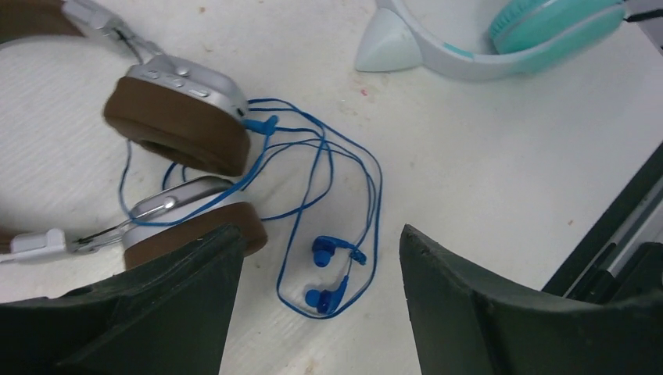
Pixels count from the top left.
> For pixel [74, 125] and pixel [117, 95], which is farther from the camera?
pixel [74, 125]
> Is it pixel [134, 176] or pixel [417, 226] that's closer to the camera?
pixel [134, 176]
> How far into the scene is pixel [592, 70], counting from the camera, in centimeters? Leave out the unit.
30.5
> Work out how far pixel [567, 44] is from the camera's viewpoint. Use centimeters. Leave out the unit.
22.8
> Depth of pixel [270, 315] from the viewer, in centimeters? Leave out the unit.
23.3
